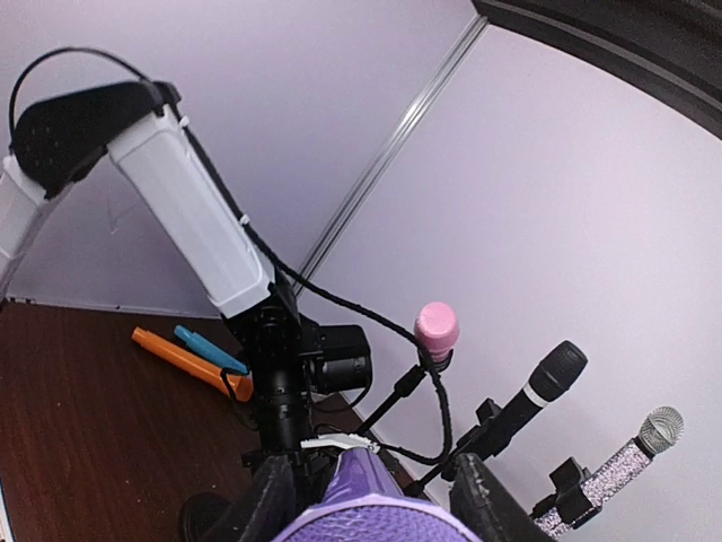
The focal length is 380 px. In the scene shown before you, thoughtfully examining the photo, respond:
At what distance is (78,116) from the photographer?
19.8 centimetres

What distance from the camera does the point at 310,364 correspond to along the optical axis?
37.9 centimetres

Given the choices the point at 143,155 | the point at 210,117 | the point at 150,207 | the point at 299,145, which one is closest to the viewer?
the point at 143,155

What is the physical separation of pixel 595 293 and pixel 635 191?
0.213 m

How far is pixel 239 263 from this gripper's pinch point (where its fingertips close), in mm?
237

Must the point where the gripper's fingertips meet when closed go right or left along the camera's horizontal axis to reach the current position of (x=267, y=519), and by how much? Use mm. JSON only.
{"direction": "left", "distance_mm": 22}

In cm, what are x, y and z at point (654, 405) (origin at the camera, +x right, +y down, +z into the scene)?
(52.1, 24.8, 52.4)

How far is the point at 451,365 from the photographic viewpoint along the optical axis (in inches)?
29.86

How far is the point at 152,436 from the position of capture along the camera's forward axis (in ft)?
1.490

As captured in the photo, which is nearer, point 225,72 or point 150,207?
point 150,207

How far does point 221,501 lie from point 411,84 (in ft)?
2.934

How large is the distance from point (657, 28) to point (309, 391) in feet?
7.572

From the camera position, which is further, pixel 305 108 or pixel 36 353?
pixel 305 108

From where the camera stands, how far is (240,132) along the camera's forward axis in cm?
63.2

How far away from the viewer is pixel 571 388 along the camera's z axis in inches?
24.42

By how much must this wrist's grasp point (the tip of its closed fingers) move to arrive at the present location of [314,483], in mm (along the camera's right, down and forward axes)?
(-52, 155, 238)

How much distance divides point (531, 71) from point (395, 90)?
319 millimetres

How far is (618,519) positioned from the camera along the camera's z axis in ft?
1.677

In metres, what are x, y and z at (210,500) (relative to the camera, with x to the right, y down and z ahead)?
(-0.209, 0.312, 0.420)

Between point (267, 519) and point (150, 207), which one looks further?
point (150, 207)

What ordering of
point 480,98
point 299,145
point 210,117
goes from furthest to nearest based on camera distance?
1. point 480,98
2. point 299,145
3. point 210,117

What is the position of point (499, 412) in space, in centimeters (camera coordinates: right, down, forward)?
(15.2, 16.5, 40.1)

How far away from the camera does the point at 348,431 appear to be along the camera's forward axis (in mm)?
751

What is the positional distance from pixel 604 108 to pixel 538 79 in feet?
0.538

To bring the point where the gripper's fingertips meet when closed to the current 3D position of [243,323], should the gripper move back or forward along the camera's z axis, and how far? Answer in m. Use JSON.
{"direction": "forward", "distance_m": 0.227}

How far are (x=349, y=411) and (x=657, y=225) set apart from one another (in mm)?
744

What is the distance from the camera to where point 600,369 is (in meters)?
0.595
